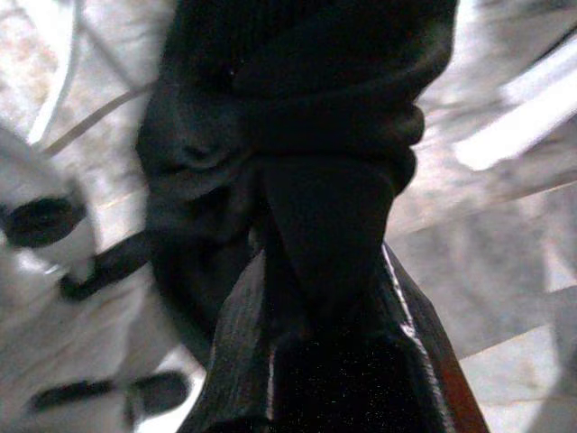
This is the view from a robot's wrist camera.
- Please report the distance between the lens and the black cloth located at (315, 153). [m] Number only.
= 0.065
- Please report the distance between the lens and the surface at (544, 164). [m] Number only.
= 0.934
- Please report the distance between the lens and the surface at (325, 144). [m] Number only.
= 0.064
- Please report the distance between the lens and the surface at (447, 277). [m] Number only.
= 0.795
